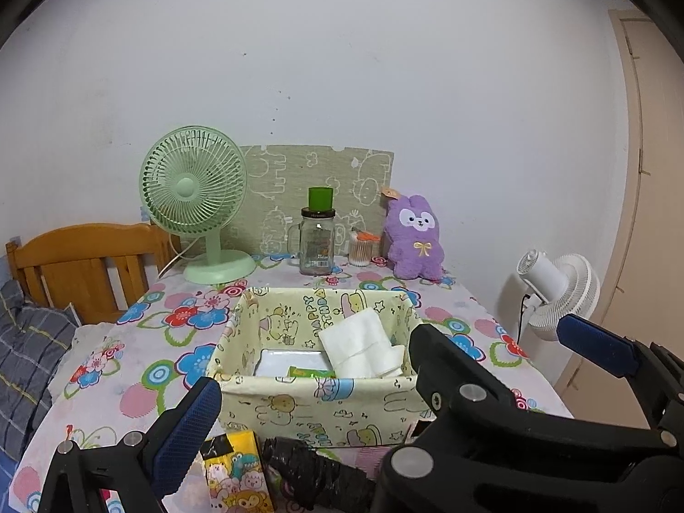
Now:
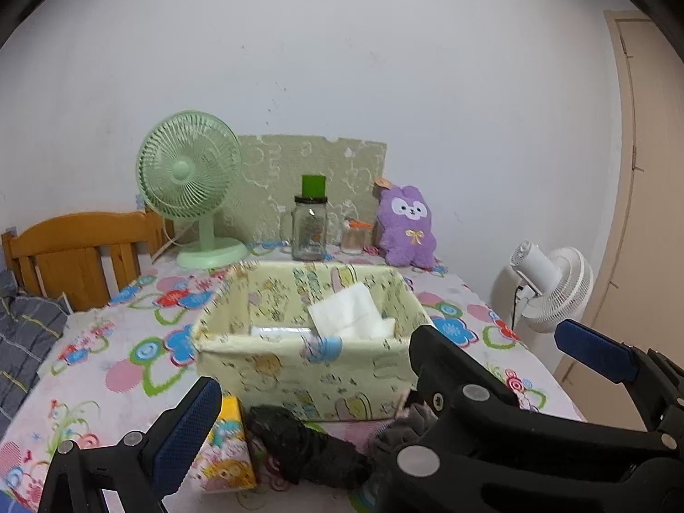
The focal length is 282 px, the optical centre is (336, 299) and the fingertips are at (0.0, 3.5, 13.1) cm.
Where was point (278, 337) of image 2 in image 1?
[291, 377]
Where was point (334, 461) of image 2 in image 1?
[346, 489]
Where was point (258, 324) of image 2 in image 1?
[269, 348]
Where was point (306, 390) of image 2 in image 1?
[320, 423]
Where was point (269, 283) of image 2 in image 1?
[279, 310]
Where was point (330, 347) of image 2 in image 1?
[342, 388]
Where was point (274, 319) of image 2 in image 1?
[285, 342]
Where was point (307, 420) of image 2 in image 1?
[320, 447]
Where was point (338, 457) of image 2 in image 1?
[350, 486]
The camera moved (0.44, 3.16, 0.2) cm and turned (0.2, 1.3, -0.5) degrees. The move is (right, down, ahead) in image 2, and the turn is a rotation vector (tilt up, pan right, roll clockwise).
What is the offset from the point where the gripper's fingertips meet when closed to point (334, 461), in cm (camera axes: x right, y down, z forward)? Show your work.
Match in image 1: (346, 489)
Lens distortion: too large to triangulate
Estimated depth ≈ 18.3 cm
Right of the camera ≈ -0.1 cm
Down from the camera ≈ 11.9 cm
Offset = (right, down, depth) − fingertips = (-0.1, 11.9, 18.3) − (0.0, 3.5, 13.1) = (-0.1, 8.4, 5.2) cm
Between the fingers? no
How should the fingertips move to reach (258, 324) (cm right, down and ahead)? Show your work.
Match in image 1: (269, 348)
Lens distortion: small
Corrected for the turn = (269, 348) rotated by (-0.2, -1.3, 0.5) degrees = (262, 349)
Shift in y = 349 − 324 = 25 px
Pixels from centre = 349 − 299 = 50 px
Depth = (focal length × move down − pixels from centre × move ahead) / shift = (282 × 3.16 − 50 × 0.2) / 25 = (891.12 − 10) / 25 = 881.12 / 25 = 35.2 cm
Right of the camera ≈ -10.0 cm
Down from the camera ≈ 3.2 cm
Offset = (right, down, depth) − fingertips = (-10.0, 3.2, 35.2) − (0.0, 3.5, 13.1) = (-10.0, -0.3, 22.1) cm
Between the fingers? no
